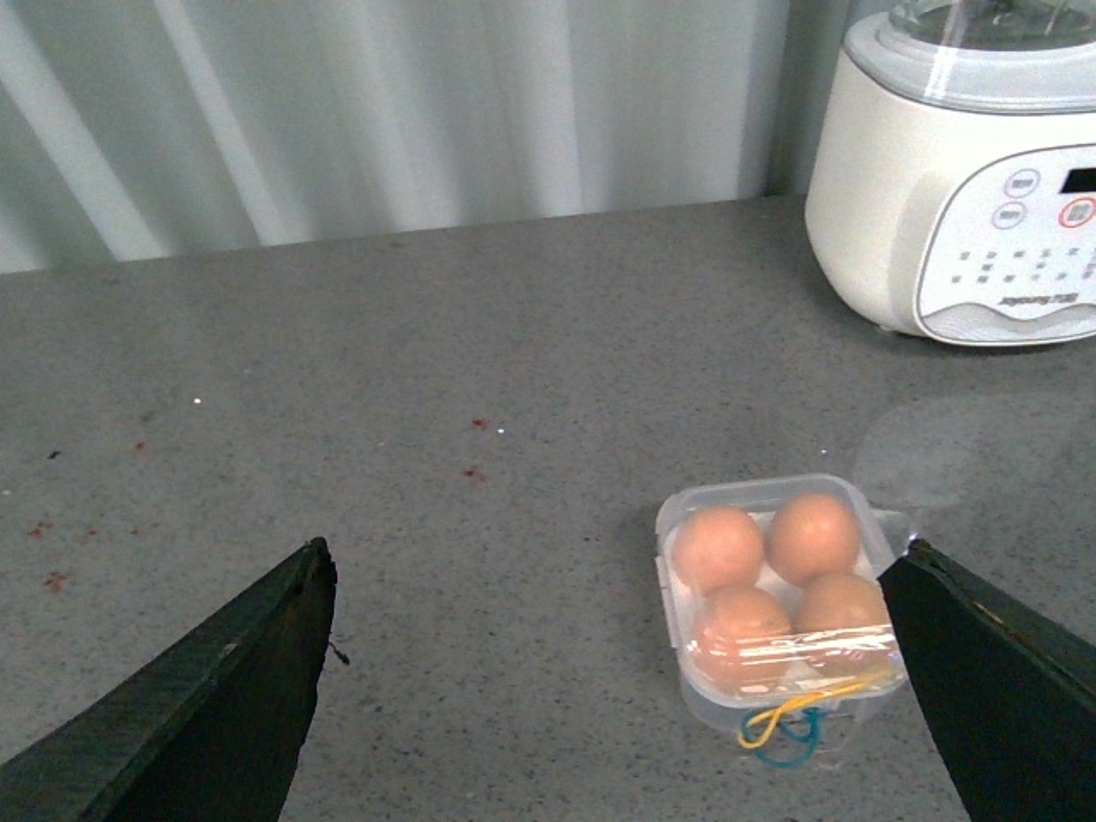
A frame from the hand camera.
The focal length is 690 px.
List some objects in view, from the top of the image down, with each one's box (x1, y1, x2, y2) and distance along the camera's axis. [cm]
- white curtain: [0, 0, 789, 272]; 61.9 cm
- clear plastic egg container: [656, 474, 914, 733]; 28.0 cm
- brown egg: [769, 493, 860, 586]; 31.1 cm
- brown egg: [673, 505, 764, 594]; 31.1 cm
- brown egg: [795, 572, 896, 676]; 28.4 cm
- brown egg: [688, 587, 791, 694]; 28.2 cm
- yellow rubber band: [736, 670, 890, 750]; 27.1 cm
- blue rubber band: [742, 707, 827, 769]; 27.5 cm

